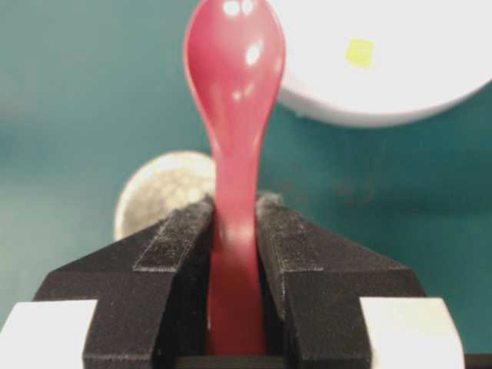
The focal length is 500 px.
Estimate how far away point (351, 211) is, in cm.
25.9
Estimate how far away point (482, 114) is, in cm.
27.9
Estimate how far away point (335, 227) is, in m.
0.256
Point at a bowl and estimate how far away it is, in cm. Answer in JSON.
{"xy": [415, 85], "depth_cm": 27.0}
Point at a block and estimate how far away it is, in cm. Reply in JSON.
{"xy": [359, 52], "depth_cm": 27.5}
